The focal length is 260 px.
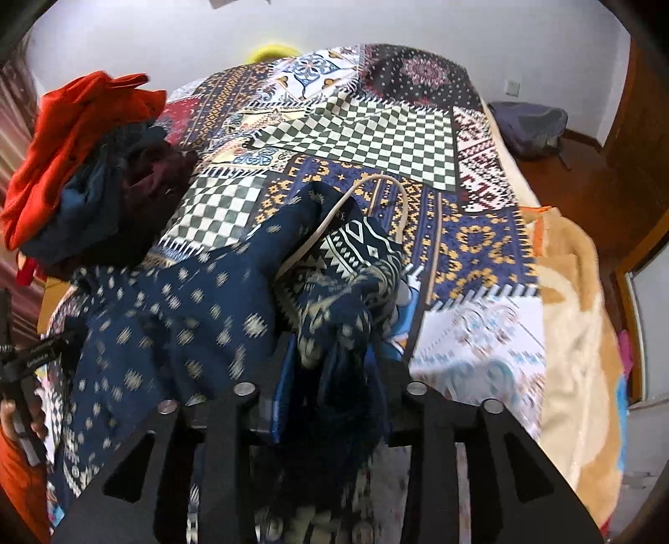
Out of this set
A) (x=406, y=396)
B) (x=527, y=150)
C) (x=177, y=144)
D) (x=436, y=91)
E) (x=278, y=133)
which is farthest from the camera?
(x=527, y=150)

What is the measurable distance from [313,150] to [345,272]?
0.186 meters

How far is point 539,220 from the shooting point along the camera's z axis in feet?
0.626

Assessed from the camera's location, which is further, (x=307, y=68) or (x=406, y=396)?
(x=307, y=68)

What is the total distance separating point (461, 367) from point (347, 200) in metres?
0.161

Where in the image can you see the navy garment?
(175, 301)

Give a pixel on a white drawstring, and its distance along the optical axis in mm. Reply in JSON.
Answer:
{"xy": [342, 201], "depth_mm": 214}

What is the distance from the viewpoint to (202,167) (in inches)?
11.89

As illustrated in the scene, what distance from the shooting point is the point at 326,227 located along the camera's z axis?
212 millimetres

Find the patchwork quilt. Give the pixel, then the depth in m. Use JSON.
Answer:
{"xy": [376, 134], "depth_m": 0.330}

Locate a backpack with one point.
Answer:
(527,121)

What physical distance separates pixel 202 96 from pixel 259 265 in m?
0.528

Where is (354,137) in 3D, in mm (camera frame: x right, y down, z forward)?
(40, -195, 327)

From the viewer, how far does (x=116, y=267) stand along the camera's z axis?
245 mm

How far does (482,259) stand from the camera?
0.650 ft

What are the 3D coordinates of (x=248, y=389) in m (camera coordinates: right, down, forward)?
(-0.025, 0.037, 0.076)

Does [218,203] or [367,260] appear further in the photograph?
[218,203]

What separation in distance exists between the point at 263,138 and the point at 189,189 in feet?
0.389

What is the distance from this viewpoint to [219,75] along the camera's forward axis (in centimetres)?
45.4

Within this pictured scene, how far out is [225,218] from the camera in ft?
0.856

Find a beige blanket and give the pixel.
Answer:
[576, 334]

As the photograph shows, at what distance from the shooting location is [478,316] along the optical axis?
15.7 cm
